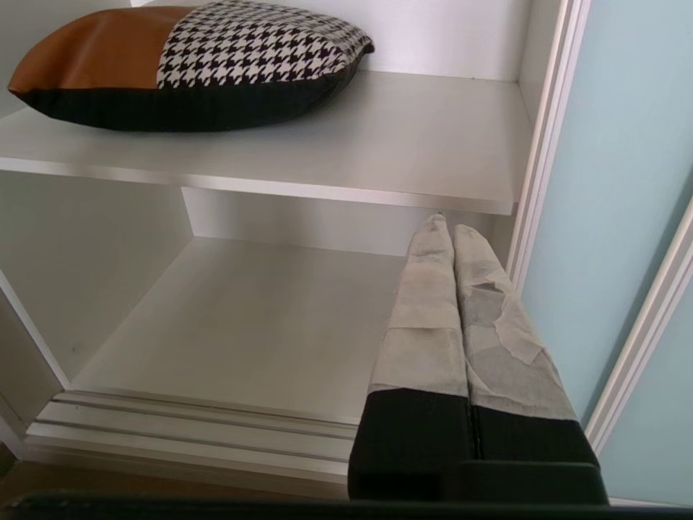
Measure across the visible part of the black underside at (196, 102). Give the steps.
Actual span ~ 38.4 cm
Opposite edges: (56, 118), (344, 87)
Span in pixels = sqrt((344 - 56)**2 + (118 - 87)**2) = 290 px
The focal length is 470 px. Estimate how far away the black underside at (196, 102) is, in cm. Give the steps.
Distance = focal length * actual span / span in pixels = 470 * 38.4 / 290 = 62.2 cm
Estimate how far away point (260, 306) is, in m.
1.057
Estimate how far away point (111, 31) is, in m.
0.596
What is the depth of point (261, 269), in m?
1.156
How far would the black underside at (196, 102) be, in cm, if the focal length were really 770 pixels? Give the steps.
Distance = focal length * actual span / span in pixels = 770 * 38.4 / 290 = 102.0 cm
